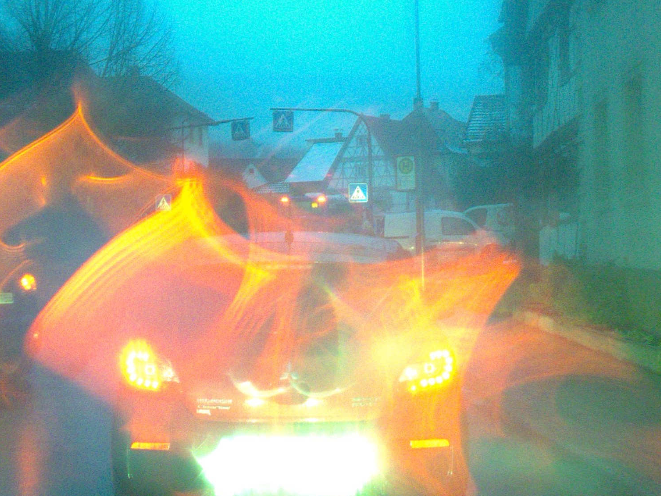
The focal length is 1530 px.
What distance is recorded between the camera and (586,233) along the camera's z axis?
24557 millimetres

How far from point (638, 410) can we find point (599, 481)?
2857 mm

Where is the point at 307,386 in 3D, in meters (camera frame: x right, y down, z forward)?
(-0.10, 0.58, 6.40)

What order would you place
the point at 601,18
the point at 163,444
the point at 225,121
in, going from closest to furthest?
the point at 163,444 → the point at 601,18 → the point at 225,121

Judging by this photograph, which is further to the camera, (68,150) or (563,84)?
(68,150)

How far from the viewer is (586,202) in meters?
25.0

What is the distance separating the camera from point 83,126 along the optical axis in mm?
44429

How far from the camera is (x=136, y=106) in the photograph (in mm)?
45529

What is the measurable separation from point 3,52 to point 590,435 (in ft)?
76.9

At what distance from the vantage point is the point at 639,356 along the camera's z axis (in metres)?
15.2

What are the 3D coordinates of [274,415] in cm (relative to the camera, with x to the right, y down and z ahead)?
(-23, 69, 635)

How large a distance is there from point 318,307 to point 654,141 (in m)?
11.9

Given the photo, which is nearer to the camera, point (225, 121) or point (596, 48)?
point (596, 48)

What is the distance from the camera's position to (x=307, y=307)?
253 inches

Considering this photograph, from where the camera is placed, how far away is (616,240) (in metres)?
19.9

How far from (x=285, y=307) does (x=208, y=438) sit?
2.07 ft

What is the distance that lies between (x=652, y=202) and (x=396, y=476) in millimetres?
10939

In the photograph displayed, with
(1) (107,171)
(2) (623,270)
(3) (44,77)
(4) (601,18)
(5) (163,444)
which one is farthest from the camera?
(1) (107,171)

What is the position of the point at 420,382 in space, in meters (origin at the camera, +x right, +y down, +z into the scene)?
(0.38, 0.56, 6.47)

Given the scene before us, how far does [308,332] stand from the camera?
6.41 meters

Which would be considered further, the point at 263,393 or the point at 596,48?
the point at 596,48

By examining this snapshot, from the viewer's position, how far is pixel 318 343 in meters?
6.45

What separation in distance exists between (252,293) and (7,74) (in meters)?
30.6
